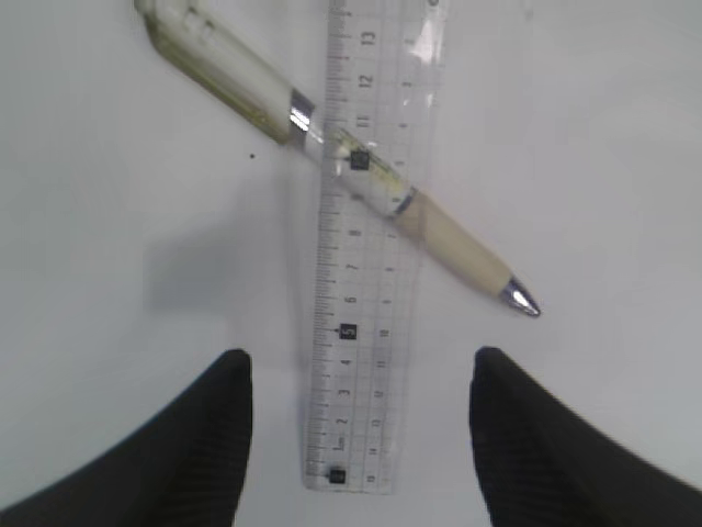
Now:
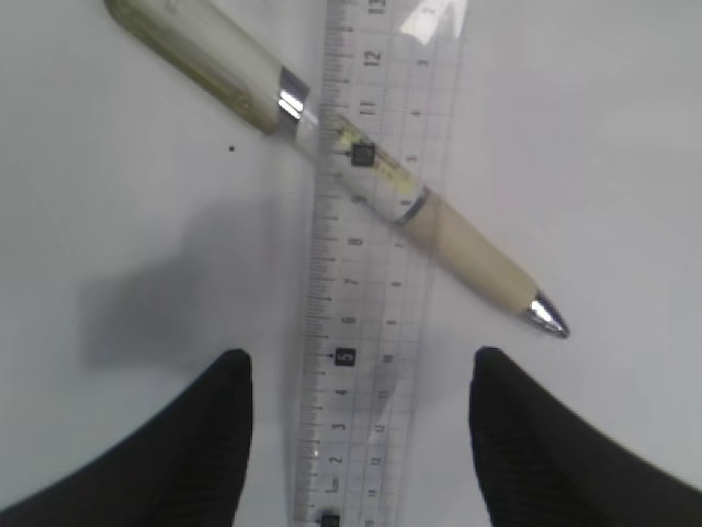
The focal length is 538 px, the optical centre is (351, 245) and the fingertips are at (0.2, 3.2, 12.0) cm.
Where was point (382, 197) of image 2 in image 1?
[376, 195]
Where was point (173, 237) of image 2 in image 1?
[207, 221]
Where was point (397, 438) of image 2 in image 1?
[394, 403]
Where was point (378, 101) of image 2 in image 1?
[371, 116]
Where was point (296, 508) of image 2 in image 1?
[308, 464]
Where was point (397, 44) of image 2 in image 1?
[385, 69]
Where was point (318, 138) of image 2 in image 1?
[323, 147]
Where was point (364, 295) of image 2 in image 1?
[363, 279]
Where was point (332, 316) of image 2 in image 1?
[337, 296]
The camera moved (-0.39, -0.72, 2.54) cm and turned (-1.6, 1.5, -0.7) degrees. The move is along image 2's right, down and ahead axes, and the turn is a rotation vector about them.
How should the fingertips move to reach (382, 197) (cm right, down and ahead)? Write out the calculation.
Same point in image 1: (376, 195)
Lens distortion: small
Without the rotation = (376, 195) rotated by (1.6, -1.5, 0.7) degrees = (363, 180)
Shift in x = 363 - 382 = -19 px
Pixels from centre = 363 - 351 = 12 px
Depth = (focal length * move right - pixels from centre * move ahead) / shift = (538 * (-0.39) - 12 * 2.54) / (-19) = (-209.82 - 30.48) / (-19) = -240.3 / (-19) = 12.6 cm
Right of the camera = (x - centre x) * depth / focal length = (382 - 351) * 12.6 / 538 = 0.7 cm
Down from the camera = (y - centre y) * depth / focal length = (197 - 245) * 12.6 / 538 = -1.1 cm
From the fingertips = (right, down, depth) - fingertips = (0.7, -1.1, 12.6) - (0.2, 3.2, 12.0) = (0.5, -4.3, 0.6) cm
Between the fingers? no
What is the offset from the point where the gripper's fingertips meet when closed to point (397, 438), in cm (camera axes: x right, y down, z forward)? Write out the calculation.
Same point in image 1: (394, 403)
Lens distortion: small
Without the rotation = (394, 403) rotated by (1.6, -1.5, 0.7) degrees = (378, 387)
Shift in y = 387 - 438 = -51 px
Pixels from centre = 387 - 245 = 142 px
Depth = (focal length * move down - pixels from centre * move ahead) / shift = (538 * (-0.72) - 142 * 2.54) / (-51) = (-387.36 - 360.68) / (-51) = -748.04 / (-51) = 14.7 cm
Right of the camera = (x - centre x) * depth / focal length = (397 - 351) * 14.7 / 538 = 1.3 cm
Down from the camera = (y - centre y) * depth / focal length = (438 - 245) * 14.7 / 538 = 5.3 cm
From the fingertips = (right, down, depth) - fingertips = (1.3, 5.3, 14.7) - (0.2, 3.2, 12.0) = (1.1, 2.1, 2.7) cm
Between the fingers? no
